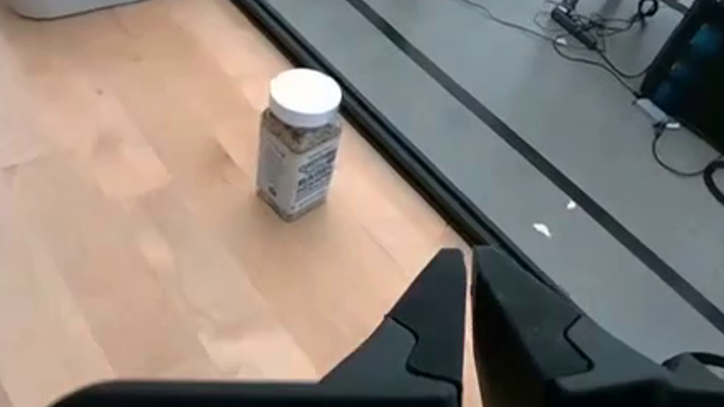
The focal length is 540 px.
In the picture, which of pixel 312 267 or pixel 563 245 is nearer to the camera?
pixel 312 267

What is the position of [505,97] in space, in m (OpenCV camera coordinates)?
(0.547, -0.401, 2.003)

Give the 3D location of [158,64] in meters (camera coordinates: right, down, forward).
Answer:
(-0.182, -0.126, 0.499)

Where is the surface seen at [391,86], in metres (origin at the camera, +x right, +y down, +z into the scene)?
(0.108, -0.419, 1.913)

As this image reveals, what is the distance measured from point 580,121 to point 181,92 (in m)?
1.832

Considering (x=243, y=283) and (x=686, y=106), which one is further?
(x=686, y=106)

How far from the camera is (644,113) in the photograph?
2.132 metres

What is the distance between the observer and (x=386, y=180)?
0.462m

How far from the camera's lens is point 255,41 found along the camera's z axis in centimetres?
54.8

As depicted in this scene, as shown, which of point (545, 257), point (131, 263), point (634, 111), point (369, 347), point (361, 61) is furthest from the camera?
point (634, 111)

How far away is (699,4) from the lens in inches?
74.54

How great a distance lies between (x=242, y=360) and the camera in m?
0.345

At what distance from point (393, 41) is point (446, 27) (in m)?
0.297

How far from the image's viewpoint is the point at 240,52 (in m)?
0.532

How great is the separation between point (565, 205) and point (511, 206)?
7.81 inches

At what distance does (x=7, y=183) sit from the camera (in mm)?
394

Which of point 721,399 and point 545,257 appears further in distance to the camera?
point 545,257

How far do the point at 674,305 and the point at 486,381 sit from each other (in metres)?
1.706

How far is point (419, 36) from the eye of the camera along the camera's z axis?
7.108 ft

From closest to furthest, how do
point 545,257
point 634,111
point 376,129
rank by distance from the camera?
point 376,129
point 545,257
point 634,111

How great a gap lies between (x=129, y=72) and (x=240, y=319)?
25.7cm

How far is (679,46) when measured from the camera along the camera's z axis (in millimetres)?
2011

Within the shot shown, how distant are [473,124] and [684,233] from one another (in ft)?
2.610
